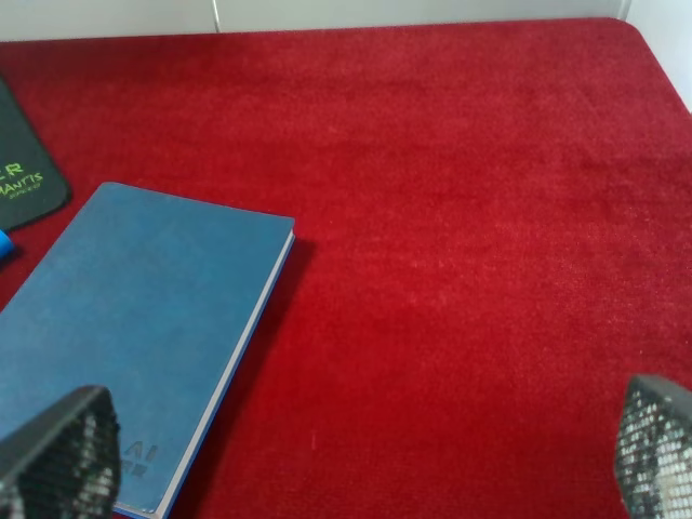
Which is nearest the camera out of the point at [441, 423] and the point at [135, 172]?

The point at [441, 423]

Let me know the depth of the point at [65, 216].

49.7 centimetres

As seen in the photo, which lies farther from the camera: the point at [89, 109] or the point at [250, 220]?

The point at [89, 109]

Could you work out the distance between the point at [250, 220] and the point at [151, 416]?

15.6 centimetres

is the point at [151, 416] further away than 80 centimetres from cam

No

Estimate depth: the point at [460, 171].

52.5 centimetres

